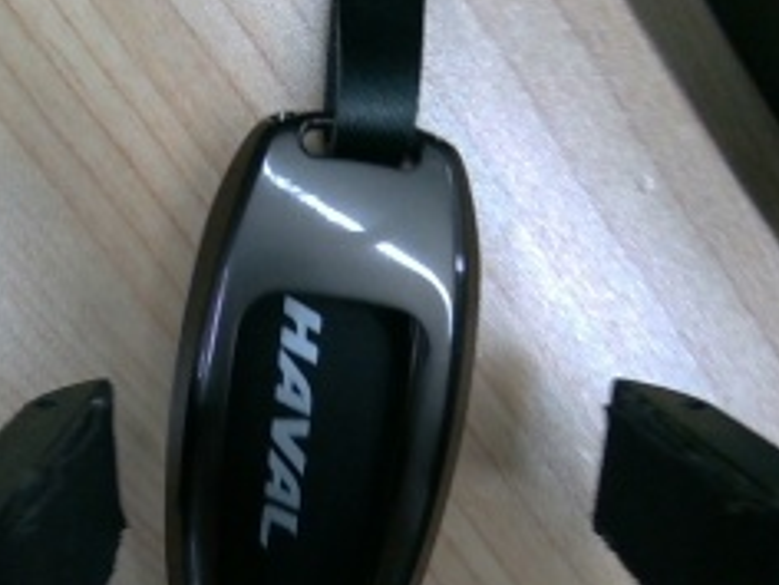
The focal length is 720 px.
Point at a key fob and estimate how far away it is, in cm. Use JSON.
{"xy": [325, 365], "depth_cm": 9.9}
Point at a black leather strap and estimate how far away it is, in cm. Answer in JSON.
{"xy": [361, 97], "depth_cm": 9.8}
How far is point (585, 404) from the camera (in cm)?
11.9
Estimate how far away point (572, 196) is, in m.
0.113
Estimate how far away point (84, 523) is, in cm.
8.2
